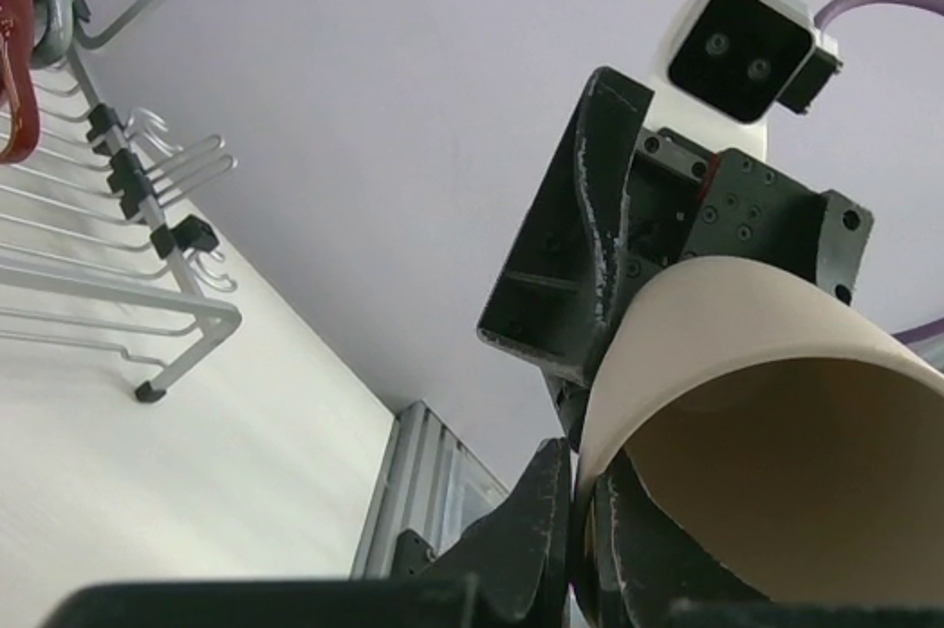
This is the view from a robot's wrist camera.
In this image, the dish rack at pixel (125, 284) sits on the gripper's left.
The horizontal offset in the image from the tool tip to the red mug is 31.3cm left.
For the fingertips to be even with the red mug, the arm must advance 27.7cm.
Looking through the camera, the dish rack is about 36.8cm away.
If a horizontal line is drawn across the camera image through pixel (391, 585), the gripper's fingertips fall above it.
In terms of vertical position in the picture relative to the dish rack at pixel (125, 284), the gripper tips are further down.
